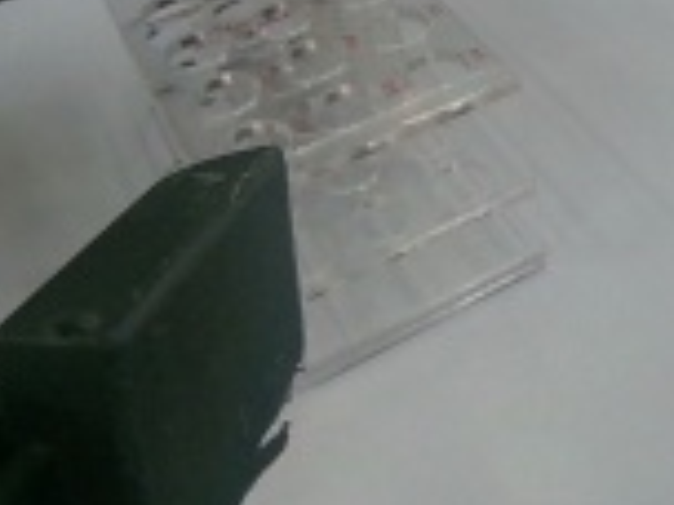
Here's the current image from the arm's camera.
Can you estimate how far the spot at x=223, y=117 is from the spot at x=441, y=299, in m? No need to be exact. 0.08 m
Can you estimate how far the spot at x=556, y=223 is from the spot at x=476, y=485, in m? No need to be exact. 0.09 m
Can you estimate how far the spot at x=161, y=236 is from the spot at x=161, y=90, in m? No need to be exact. 0.19 m
